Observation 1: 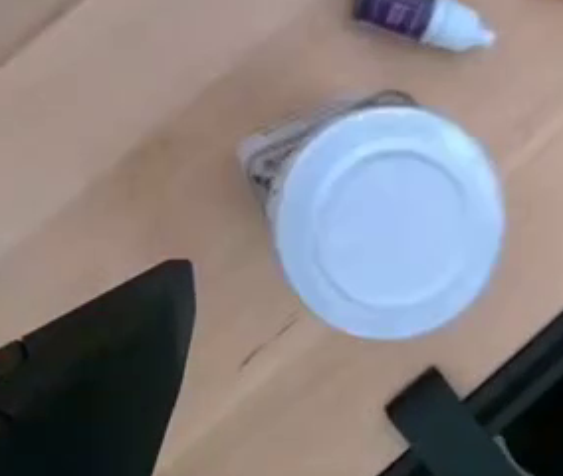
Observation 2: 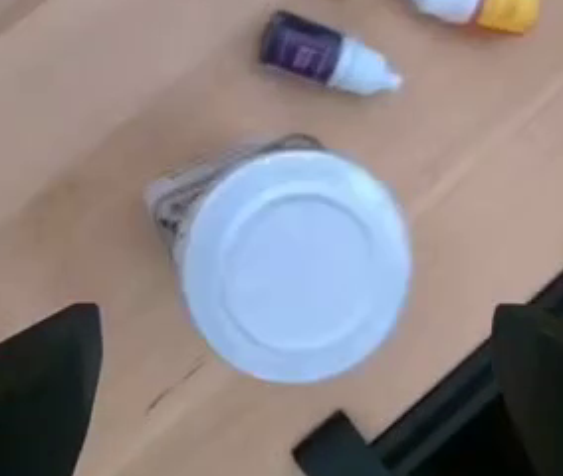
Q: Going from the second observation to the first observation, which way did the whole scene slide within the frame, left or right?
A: right
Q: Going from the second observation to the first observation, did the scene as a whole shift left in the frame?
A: no
